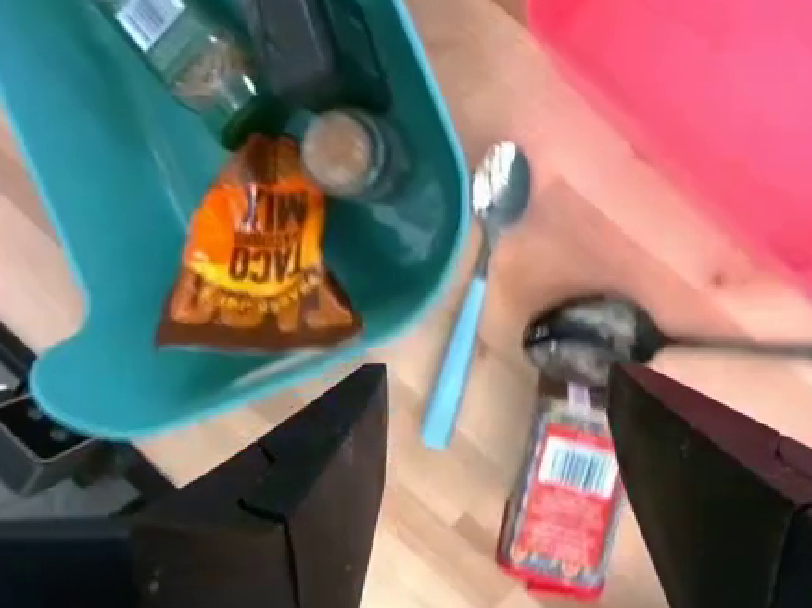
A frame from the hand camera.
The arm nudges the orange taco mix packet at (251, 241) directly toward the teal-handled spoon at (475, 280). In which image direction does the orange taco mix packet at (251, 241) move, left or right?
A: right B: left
A
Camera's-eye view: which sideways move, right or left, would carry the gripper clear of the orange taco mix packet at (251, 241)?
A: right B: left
A
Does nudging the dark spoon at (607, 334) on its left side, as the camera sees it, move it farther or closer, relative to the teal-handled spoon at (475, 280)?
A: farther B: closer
A
